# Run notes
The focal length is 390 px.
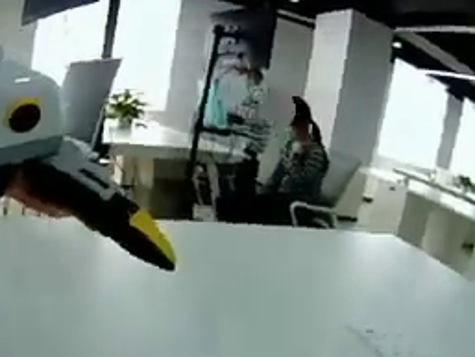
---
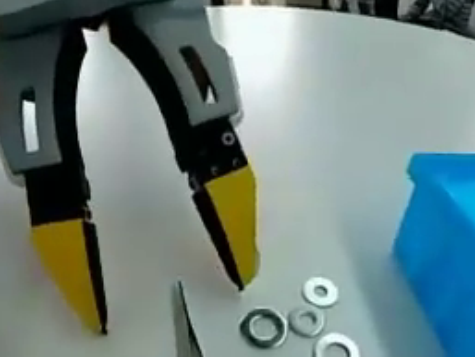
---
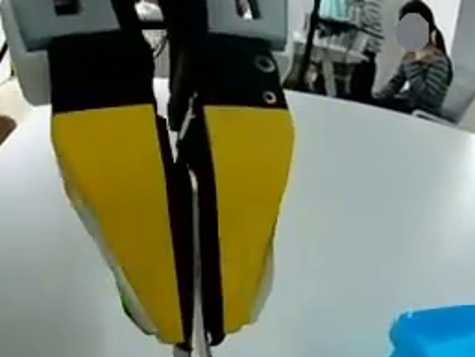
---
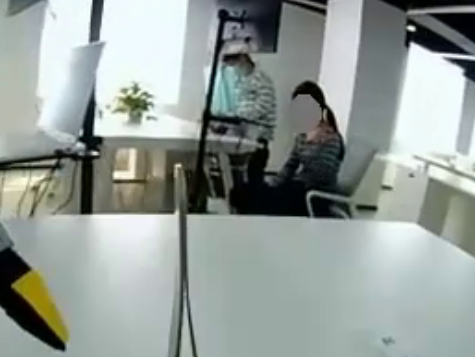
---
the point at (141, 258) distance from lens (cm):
57.6
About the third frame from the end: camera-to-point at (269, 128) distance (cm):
28.6
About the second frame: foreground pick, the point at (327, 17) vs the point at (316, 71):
point at (316, 71)
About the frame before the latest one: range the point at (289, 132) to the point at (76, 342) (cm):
14.5
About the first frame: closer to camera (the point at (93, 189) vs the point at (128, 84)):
point at (93, 189)
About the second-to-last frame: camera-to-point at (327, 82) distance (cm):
226.7
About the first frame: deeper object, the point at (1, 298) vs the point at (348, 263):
point at (348, 263)
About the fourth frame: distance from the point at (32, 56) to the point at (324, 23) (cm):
350.1
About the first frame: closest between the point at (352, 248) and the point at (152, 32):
point at (352, 248)
